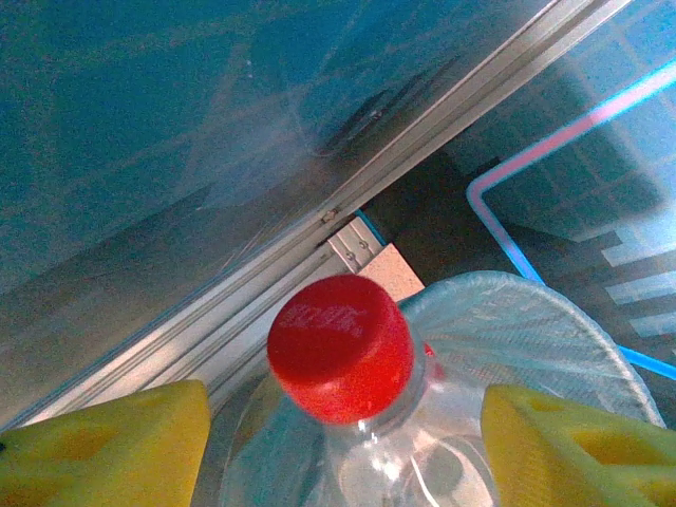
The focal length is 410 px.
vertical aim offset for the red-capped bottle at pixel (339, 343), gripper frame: up: 20 millimeters
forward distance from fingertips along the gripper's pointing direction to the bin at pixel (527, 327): 141 millimeters
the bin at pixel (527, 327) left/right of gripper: right
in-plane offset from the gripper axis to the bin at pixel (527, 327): right: 115 millimeters; down: 85 millimeters
